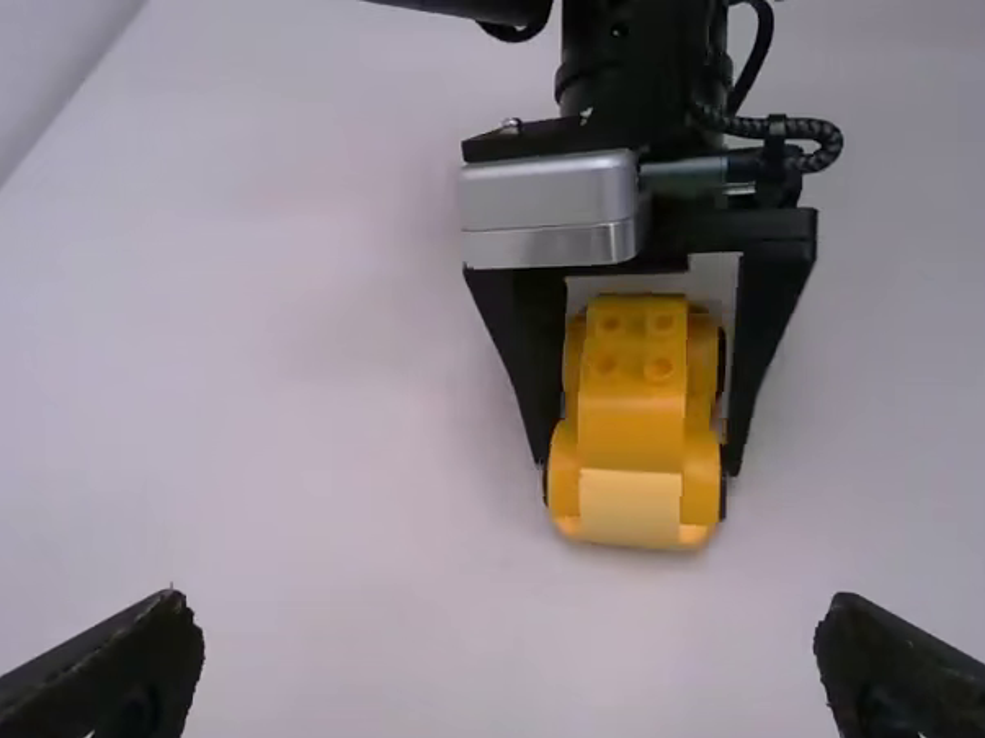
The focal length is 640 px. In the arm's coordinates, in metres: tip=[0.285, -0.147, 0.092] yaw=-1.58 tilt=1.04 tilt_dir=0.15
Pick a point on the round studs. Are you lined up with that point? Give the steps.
Round studs: pixel (664, 368)
Spot straight below the gripper: (610, 718)
Error right in the image ≈ 0.032 m
Error up in the image ≈ 0.089 m
Image right, in the arm's axes = (cos(yaw), sin(yaw)) = (cos(-1.58), sin(-1.58)) = (-0.009, -1.000)
Image up, in the arm's axes = (-sin(yaw), cos(yaw)) = (1.000, -0.009)
Move = error right × image right + error up × image up = 0.032 × (-0.009, -1.000) + 0.089 × (1.000, -0.009) = (0.089, -0.033) m
New position = tip + move = (0.285, -0.147) + (0.089, -0.033) = (0.374, -0.180) m
Length of the move = √(0.089² + (-0.033)²) = 0.095 m
Lined up (within 0.02 m)? 0.095 ≥ 0.02, so no
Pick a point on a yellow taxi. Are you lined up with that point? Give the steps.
Yellow taxi: pixel (636, 409)
Spot straight below the gripper: (610, 718)
Error right in the image ≈ 0.022 m
Error up in the image ≈ 0.079 m
Image right, in the arm's axes = (cos(yaw), sin(yaw)) = (cos(-1.58), sin(-1.58)) = (-0.009, -1.000)
Image up, in the arm's axes = (-sin(yaw), cos(yaw)) = (1.000, -0.009)
Move = error right × image right + error up × image up = 0.022 × (-0.009, -1.000) + 0.079 × (1.000, -0.009) = (0.079, -0.023) m
New position = tip + move = (0.285, -0.147) + (0.079, -0.023) = (0.364, -0.170) m
Length of the move = √(0.079² + (-0.023)²) = 0.082 m
Lined up (within 0.02 m)? 0.082 ≥ 0.02, so no
